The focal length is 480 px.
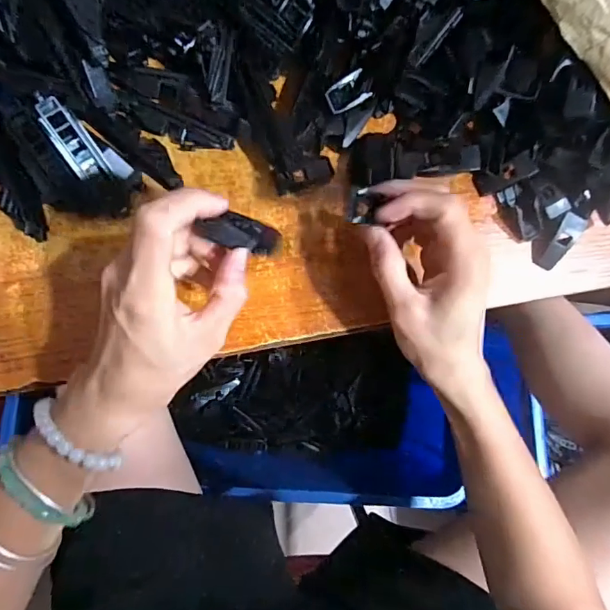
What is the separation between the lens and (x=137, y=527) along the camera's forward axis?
1.594ft

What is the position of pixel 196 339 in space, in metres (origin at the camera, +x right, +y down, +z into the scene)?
(-0.056, 0.018, 0.247)

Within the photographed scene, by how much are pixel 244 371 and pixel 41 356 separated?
495mm

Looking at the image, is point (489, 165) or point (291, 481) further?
point (291, 481)

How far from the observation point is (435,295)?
0.268 metres

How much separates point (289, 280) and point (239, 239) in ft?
0.245

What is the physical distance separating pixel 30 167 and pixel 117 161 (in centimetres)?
5.3

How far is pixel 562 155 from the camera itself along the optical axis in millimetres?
335

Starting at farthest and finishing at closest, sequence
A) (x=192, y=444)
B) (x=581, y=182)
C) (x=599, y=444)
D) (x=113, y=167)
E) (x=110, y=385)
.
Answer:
1. (x=192, y=444)
2. (x=599, y=444)
3. (x=581, y=182)
4. (x=113, y=167)
5. (x=110, y=385)

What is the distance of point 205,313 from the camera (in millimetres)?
250

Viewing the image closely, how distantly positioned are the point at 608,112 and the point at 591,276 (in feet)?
0.391

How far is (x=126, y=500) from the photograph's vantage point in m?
0.488

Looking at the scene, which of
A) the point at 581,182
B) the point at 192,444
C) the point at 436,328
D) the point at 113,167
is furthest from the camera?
the point at 192,444

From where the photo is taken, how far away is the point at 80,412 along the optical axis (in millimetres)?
254

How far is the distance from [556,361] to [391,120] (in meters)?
0.303

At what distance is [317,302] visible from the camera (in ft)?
1.086

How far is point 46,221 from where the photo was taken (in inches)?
12.17

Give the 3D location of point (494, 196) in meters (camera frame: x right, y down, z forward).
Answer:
(0.140, -0.080, 0.353)

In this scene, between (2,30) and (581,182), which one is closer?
(2,30)

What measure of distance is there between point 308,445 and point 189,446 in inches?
7.72

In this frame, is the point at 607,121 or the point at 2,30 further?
the point at 607,121

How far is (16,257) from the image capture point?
310mm

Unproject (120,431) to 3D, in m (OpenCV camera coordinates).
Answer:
(-0.099, 0.068, 0.256)
